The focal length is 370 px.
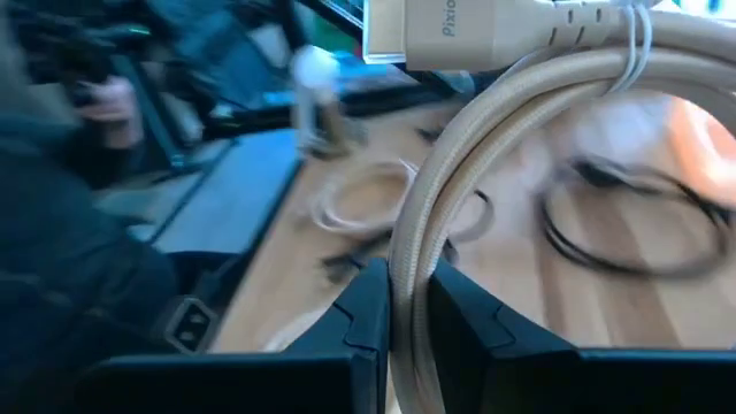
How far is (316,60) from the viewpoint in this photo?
1.697ft

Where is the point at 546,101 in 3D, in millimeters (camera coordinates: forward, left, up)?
(90, -42, 26)

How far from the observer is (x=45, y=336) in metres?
0.507

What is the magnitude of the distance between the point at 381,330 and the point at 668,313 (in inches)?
12.53

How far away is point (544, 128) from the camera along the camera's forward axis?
1.636ft

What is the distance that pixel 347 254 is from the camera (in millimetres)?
397

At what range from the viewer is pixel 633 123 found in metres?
0.459

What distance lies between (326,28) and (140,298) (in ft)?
1.849

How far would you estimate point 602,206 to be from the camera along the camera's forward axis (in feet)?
1.238

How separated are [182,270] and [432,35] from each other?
83.0cm

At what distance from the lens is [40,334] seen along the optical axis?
0.502m

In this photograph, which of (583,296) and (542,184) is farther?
(542,184)

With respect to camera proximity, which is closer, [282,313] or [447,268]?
[447,268]

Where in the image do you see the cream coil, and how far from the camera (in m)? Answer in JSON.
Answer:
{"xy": [409, 248], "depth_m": 0.091}

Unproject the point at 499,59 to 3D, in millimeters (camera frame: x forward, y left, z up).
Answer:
(87, -29, 35)

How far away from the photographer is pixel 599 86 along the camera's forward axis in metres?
0.091
